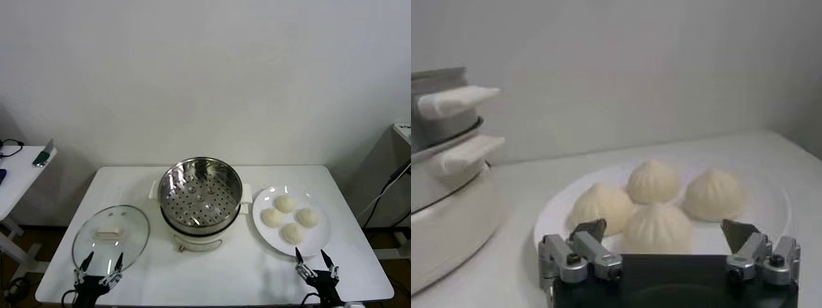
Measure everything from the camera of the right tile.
From the lens, the plate at (773, 199) is about 38.5 cm away.
Point (735, 135) appears at a camera distance of 66.6 cm.
Between point (785, 222) and point (753, 72), the more distant from the lens is point (753, 72).
The direct distance between the plate at (773, 199) and point (774, 191) works out to 1.9 cm.
When point (535, 79) and point (774, 191) are compared by distance to the camera, the closer is point (774, 191).
Measured from the camera, point (739, 8) sits behind point (505, 289) by 23.1 cm.
